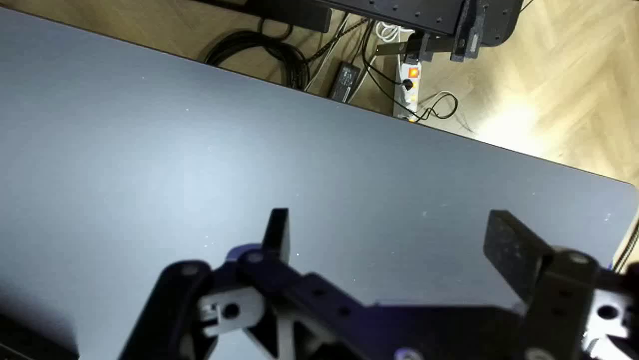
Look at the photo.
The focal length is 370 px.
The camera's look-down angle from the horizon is 66 degrees.
